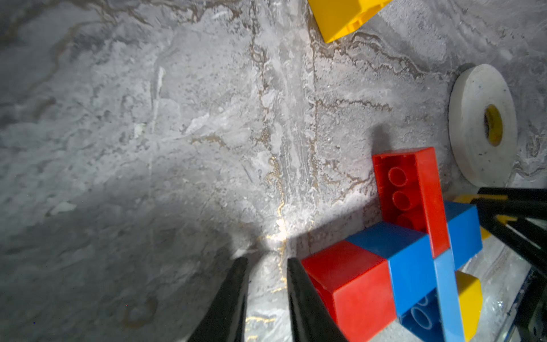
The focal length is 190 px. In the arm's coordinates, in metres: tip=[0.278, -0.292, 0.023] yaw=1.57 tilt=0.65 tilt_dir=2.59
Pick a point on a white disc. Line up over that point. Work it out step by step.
White disc: at (485, 153)
Spot straight below the gripper: (259, 258)
Offset right in the image ~ 0.237 m
Offset up in the image ~ 0.064 m
Image right, in the arm's axes = (cos(yaw), sin(yaw)) = (cos(1.57), sin(1.57)) = (0.001, 1.000)
Image up, in the arm's axes = (-sin(yaw), cos(yaw)) = (-1.000, 0.001)
Move = offset right * image right + offset up * image up = 0.237 * (0.001, 1.000) + 0.064 * (-1.000, 0.001) = (-0.064, 0.237) m
Target = tip + move = (0.278, -0.292) + (-0.064, 0.237) = (0.214, -0.055) m
Length of the move = sqrt((-0.064)**2 + 0.237**2) = 0.245 m
Lined up already (within 0.02 m)? 0.245 >= 0.02, so no
